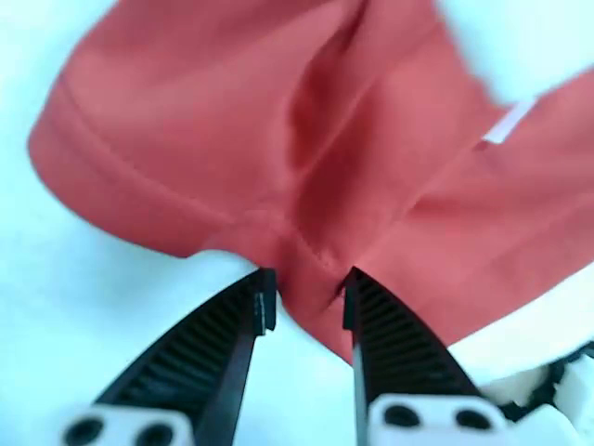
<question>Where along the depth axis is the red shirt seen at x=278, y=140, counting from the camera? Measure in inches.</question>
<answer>approx. 4.8 in</answer>
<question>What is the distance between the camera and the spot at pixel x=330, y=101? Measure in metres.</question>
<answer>approx. 0.119 m</answer>
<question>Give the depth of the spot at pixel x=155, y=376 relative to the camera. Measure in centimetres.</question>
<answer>approx. 8.7 cm</answer>
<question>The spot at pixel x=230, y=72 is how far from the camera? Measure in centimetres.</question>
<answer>approx. 11.0 cm</answer>
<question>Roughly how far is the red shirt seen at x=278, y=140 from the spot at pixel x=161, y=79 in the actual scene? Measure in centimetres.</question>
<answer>approx. 3.5 cm</answer>
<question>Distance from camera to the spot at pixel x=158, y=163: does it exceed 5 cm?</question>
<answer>yep</answer>
